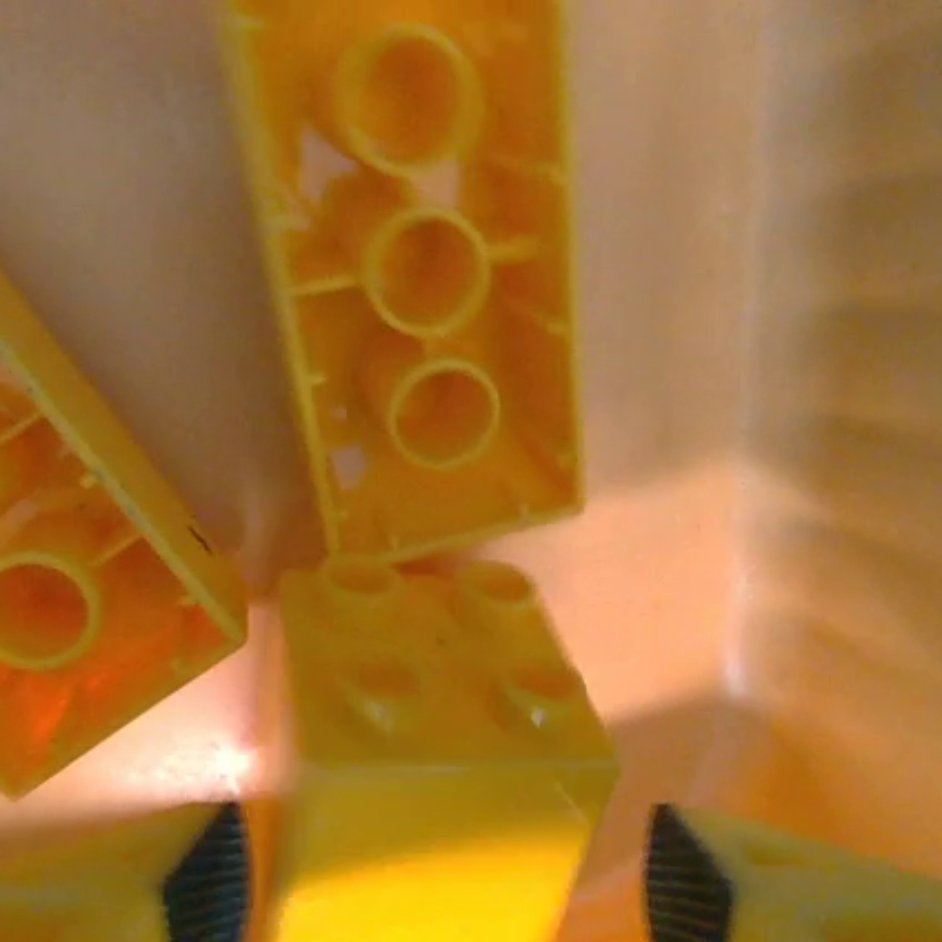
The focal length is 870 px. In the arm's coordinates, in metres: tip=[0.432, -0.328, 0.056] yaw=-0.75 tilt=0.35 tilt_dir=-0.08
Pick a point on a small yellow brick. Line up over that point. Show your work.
Small yellow brick: at (425, 778)
Going straight down, the gripper lands at: (447, 849)
Offset right in the image ≈ -0.003 m
Offset up in the image ≈ 0.012 m
Image right, in the arm's axes = (cos(yaw), sin(yaw)) = (cos(-0.75), sin(-0.75)) = (0.732, -0.682)
Image up, in the arm's axes = (-sin(yaw), cos(yaw)) = (0.682, 0.732)
Move = offset right × image right + offset up × image up = -0.003 × (0.732, -0.682) + 0.012 × (0.682, 0.732) = (0.006, 0.011) m
Target = tip + move = (0.432, -0.328) + (0.006, 0.011) = (0.438, -0.317) m
Distance to move = √(0.006² + 0.011²) = 0.013 m
Lined up before the move (within 0.02 m)? 0.013 < 0.02, so yes
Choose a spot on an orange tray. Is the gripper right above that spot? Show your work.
Orange tray: at (925, 445)
Going straight down, the gripper lands at: (447, 849)
Offset right in the image ≈ 0.065 m
Offset up in the image ≈ 0.040 m
Image right, in the arm's axes = (cos(yaw), sin(yaw)) = (cos(-0.75), sin(-0.75)) = (0.732, -0.682)
Image up, in the arm's axes = (-sin(yaw), cos(yaw)) = (0.682, 0.732)
Move = offset right × image right + offset up × image up = 0.065 × (0.732, -0.682) + 0.040 × (0.682, 0.732) = (0.075, -0.015) m
Target = tip + move = (0.432, -0.328) + (0.075, -0.015) = (0.507, -0.343) m
Distance to move = √(0.075² + (-0.015)²) = 0.076 m
Lined up (within 0.02 m)? 0.076 ≥ 0.02, so no
